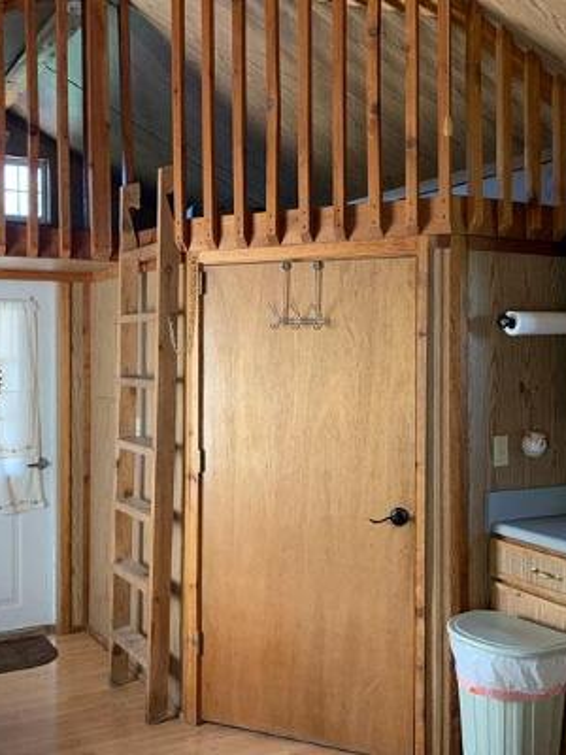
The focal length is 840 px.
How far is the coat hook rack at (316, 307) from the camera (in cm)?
339.6
